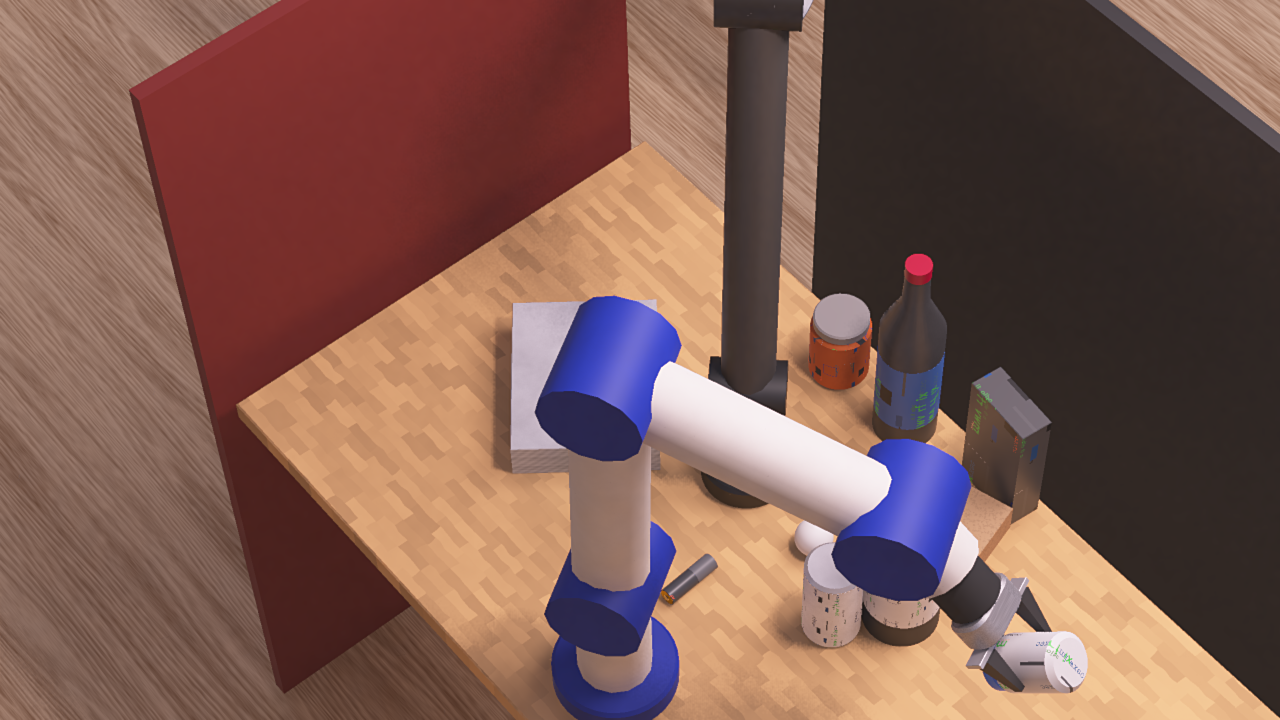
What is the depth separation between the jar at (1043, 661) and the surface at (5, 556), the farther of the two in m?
1.3 meters
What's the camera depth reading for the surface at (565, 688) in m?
3.1 meters
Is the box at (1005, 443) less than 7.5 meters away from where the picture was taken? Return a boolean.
true
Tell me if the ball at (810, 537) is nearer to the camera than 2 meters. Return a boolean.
false
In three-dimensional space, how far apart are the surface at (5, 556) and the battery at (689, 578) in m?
1.4 meters
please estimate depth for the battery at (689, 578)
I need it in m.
3.2 meters
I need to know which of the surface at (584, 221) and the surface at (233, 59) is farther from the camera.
the surface at (584, 221)
